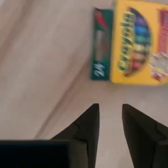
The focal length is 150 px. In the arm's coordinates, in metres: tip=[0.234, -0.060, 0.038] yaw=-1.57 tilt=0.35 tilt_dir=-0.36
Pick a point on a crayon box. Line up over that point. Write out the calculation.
Crayon box: at (158, 44)
Where the gripper would land: (101, 102)
Error right in the picture ≈ 0.044 m
Error up in the picture ≈ 0.054 m
Picture right, in the arm's axes = (cos(yaw), sin(yaw)) = (cos(-1.57), sin(-1.57)) = (0.001, -1.000)
Picture up, in the arm's axes = (-sin(yaw), cos(yaw)) = (1.000, 0.001)
Move = error right * picture right + error up * picture up = 0.044 * (0.001, -1.000) + 0.054 * (1.000, 0.001) = (0.054, -0.044) m
Goal = tip + move = (0.234, -0.060) + (0.054, -0.044) = (0.288, -0.104) m
Distance to move = sqrt(0.054^2 + (-0.044)^2) = 0.070 m
Already lined up (within 0.02 m)? 0.070 >= 0.02, so no
